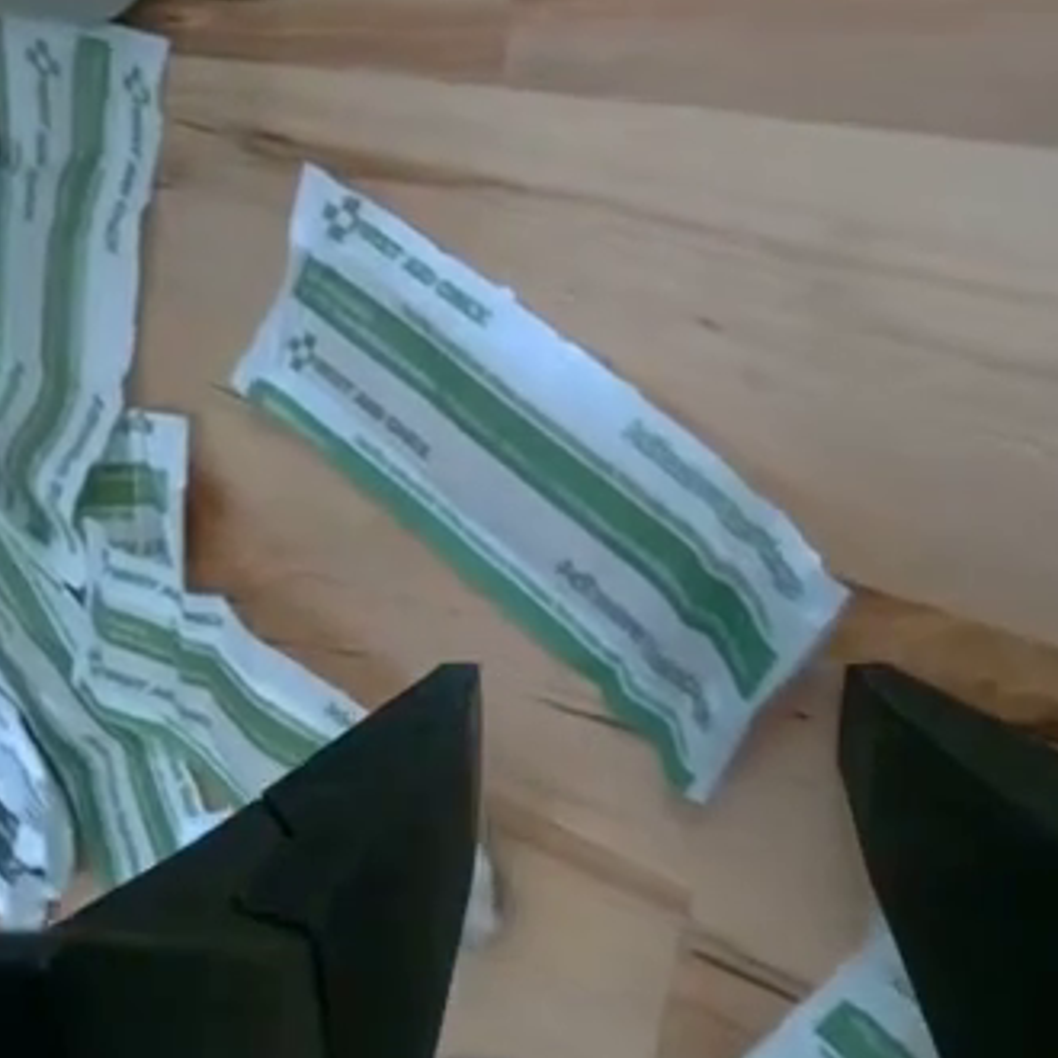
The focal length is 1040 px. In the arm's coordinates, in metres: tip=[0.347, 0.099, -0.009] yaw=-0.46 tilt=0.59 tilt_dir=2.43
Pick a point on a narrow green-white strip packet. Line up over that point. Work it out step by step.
Narrow green-white strip packet: pixel (572, 501)
Going straight down, the gripper lands at: (688, 692)
Offset right in the image: about -0.015 m
Offset up in the image: about 0.019 m
Image right, in the arm's axes = (cos(yaw), sin(yaw)) = (cos(-0.46), sin(-0.46)) = (0.896, -0.444)
Image up, in the arm's axes = (-sin(yaw), cos(yaw)) = (0.444, 0.896)
Move = offset right * image right + offset up * image up = -0.015 * (0.896, -0.444) + 0.019 * (0.444, 0.896) = (-0.005, 0.024) m
Goal = tip + move = (0.347, 0.099) + (-0.005, 0.024) = (0.342, 0.123) m
Distance to move = sqrt((-0.005)^2 + 0.024^2) = 0.025 m
Already lined up (within 0.02 m)? 0.025 >= 0.02, so no
